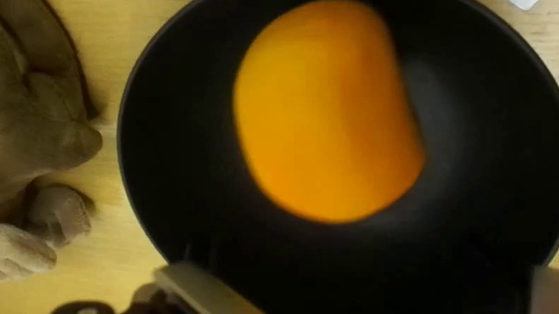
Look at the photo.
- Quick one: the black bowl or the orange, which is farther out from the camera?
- the black bowl
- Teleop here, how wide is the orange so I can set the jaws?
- Somewhere near 58 millimetres.
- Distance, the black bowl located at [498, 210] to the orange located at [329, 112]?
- That's roughly 100 millimetres.
